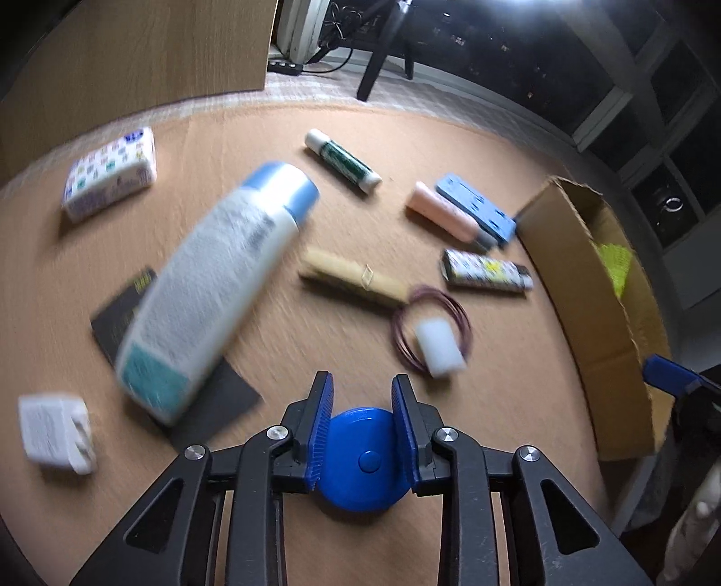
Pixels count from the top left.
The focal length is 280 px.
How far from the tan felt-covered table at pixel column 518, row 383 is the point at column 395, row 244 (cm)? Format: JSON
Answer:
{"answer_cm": 12.3}
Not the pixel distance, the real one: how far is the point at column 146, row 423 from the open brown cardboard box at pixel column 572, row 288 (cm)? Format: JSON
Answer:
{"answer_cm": 29.1}
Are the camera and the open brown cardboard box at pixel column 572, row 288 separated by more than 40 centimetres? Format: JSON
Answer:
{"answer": false}
